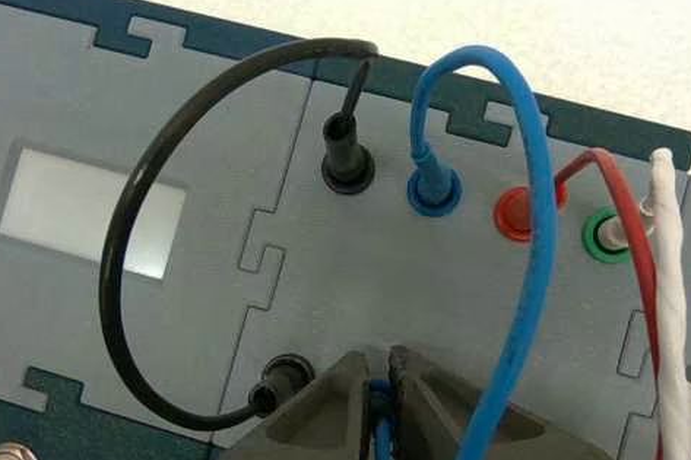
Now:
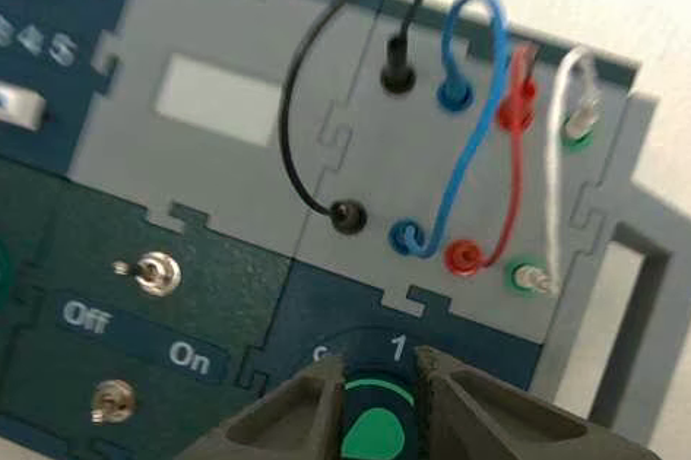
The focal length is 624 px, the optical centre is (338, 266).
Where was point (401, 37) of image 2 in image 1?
[347, 114]
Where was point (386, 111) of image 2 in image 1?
[334, 219]
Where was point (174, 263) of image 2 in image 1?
[34, 458]
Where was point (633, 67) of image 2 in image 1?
[683, 140]
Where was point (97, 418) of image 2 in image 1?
out of view
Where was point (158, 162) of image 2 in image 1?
[5, 308]
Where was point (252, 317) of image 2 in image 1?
out of view
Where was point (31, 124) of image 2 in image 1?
out of view
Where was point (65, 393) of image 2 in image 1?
out of view
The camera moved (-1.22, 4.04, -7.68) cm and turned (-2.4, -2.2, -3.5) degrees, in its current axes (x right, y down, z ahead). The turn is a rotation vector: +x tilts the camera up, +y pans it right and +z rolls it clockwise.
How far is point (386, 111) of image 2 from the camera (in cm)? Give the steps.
Match in image 1: (334, 219)
Lens distortion: small
Corrected for the turn = (334, 219) rotated by (2.4, 2.2, 3.5) degrees = (362, 193)
Disparity in y = 193 − 111 = 82 px
Pixels from centre = 193 − 266 = -73 px
Depth = (focal length × move down − pixels from centre × move ahead) / disparity = (624 × 4.04 − (-73) × (-7.68)) / 82 = (2520.96 − 560.64) / 82 = 1960.32 / 82 = 23.9 cm
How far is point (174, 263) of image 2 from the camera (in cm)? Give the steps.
Match in image 1: (34, 458)
Lens distortion: small
Corrected for the turn = (34, 458) rotated by (2.4, 2.2, 3.5) degrees = (56, 409)
Disparity in y = 409 − 263 = 146 px
Pixels from centre = 409 − 266 = 143 px
Depth = (focal length × move down − pixels from centre × move ahead) / disparity = (624 × 4.04 − 143 × (-7.68)) / 146 = (2520.96 − (-1098.24)) / 146 = 3619.2 / 146 = 24.8 cm
